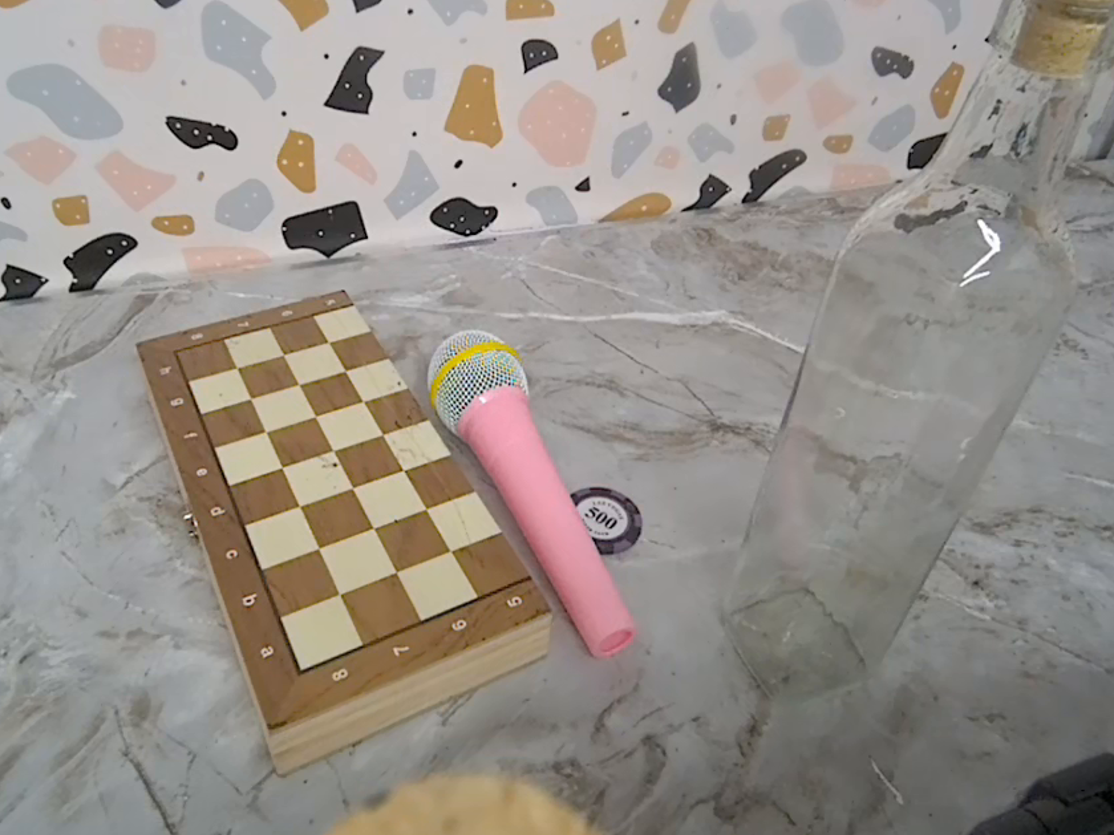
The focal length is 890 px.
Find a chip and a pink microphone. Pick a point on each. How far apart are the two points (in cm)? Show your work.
Chip: pixel (603, 517), depth ≈ 43.8 cm
Pink microphone: pixel (529, 490), depth ≈ 41.3 cm
Gap across the image ≈ 4.1 cm
Depth gap = 43.8 - 41.3 = 2.5 cm
Total distance = √(gap across the image² + depth gap²) = √(4.1² + 2.5²) = 4.8 cm
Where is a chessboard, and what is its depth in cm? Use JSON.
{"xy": [341, 530], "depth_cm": 39.0}
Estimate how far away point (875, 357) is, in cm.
27.5
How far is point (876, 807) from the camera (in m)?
0.34
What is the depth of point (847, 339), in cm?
28.2
